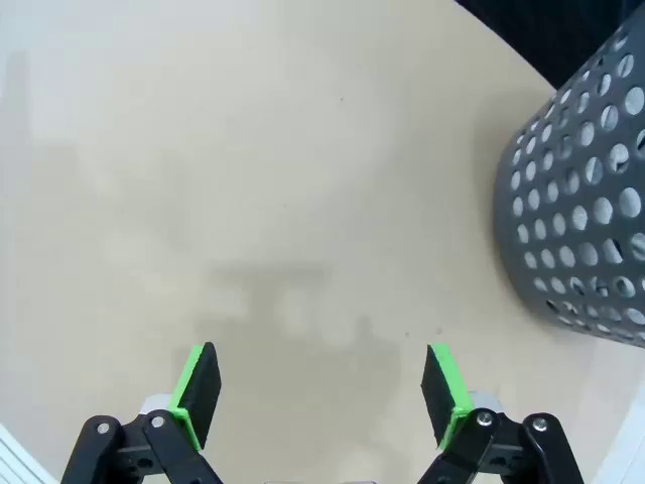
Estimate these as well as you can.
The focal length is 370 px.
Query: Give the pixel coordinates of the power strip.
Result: power strip not visible
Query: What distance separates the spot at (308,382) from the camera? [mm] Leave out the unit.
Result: 239
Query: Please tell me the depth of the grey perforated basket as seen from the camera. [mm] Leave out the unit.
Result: 165
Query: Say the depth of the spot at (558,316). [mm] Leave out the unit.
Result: 232
